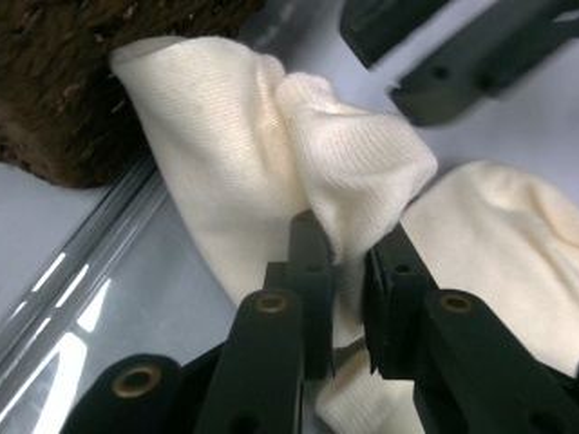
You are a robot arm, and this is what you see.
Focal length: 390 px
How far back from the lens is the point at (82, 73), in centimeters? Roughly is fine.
About 10 centimeters.
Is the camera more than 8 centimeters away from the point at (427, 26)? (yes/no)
yes
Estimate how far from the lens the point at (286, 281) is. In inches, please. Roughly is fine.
About 3 inches from the camera.
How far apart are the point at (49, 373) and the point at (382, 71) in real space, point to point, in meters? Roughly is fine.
Straight line: 0.17 meters.
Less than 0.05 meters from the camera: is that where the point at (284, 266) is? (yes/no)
no
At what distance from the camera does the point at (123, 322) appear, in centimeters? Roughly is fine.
The depth is 12 centimeters.
